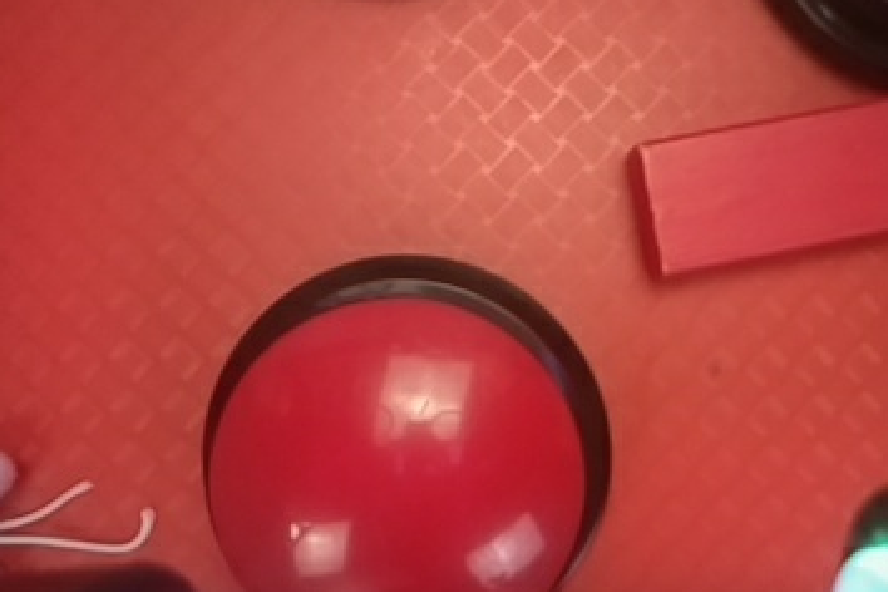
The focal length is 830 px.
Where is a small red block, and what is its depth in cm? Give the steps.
Pixel: (801, 181)
Endpoints: (825, 110), (850, 236)
Size in the image = sqrt((850 - 825)^2 + (236 - 110)^2) = 128 px
True size ≈ 2.8 cm
Distance from the camera = focal length * true size / size in the image = 830 * 2.8 / 128 = 18.2 cm
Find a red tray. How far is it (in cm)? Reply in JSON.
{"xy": [84, 129], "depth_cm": 18.5}
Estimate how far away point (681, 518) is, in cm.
19.3
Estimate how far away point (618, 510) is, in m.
0.192
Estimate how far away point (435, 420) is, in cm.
15.0
